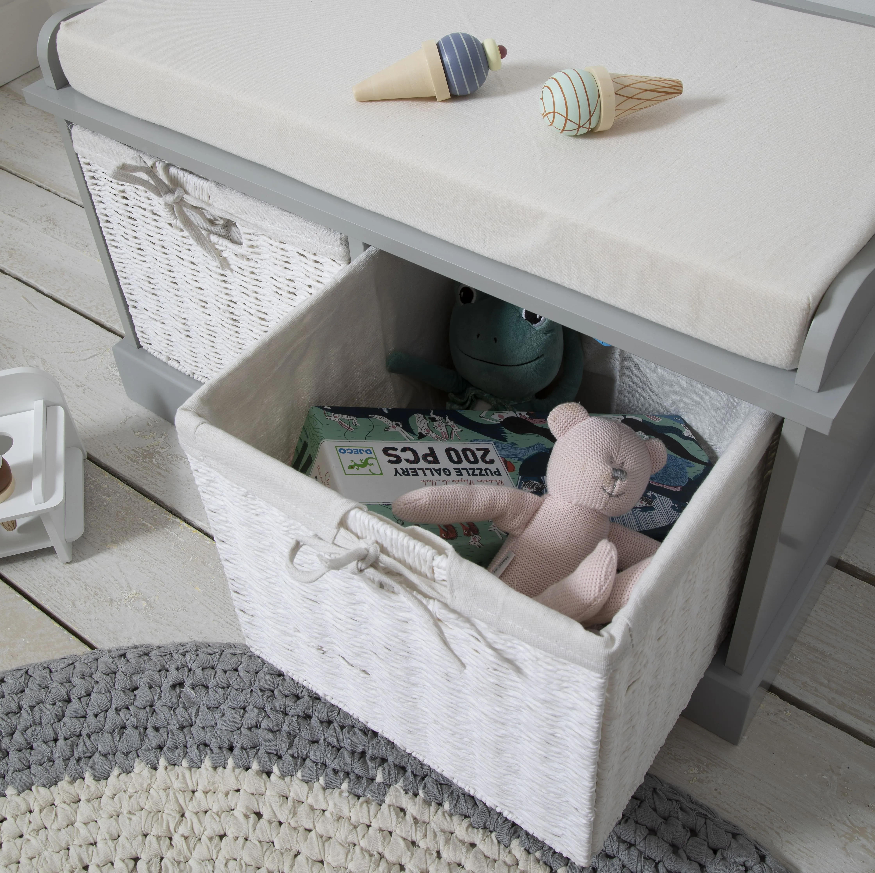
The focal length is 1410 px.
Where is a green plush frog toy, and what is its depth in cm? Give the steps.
Pixel: (501, 357)
Endpoints: (393, 352), (582, 364)
Size in the image = sqrt((582 - 393)^2 + (364 - 352)^2) = 189 px
Physical size ≈ 16.8 cm
Depth = focal length * physical size / size in the image = 1410 * 16.8 / 189 = 125.3 cm
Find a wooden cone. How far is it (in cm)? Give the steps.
Pixel: (408, 78)
Endpoints: (353, 94), (443, 67)
Size in the image = sqrt((443 - 353)^2 + (94 - 67)^2) = 94 px
Physical size ≈ 7.1 cm
Depth = focal length * physical size / size in the image = 1410 * 7.1 / 94 = 106.5 cm
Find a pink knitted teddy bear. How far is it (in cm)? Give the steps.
Pixel: (562, 518)
Endpoints: (397, 516), (662, 466)
Size in the image = sqrt((662 - 397)^2 + (516 - 466)^2) = 270 px
Physical size ≈ 20.0 cm
Depth = focal length * physical size / size in the image = 1410 * 20.0 / 270 = 104.4 cm
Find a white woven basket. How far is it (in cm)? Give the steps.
Pixel: (188, 274)
Endpoints: (73, 134), (288, 310)
Size in the image = sqrt((288 - 73)^2 + (310 - 134)^2) = 278 px
Physical size ≈ 25.5 cm
Depth = focal length * physical size / size in the image = 1410 * 25.5 / 278 = 129.3 cm
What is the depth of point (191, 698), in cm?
123.3
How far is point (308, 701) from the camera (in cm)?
122.0
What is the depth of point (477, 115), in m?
1.062
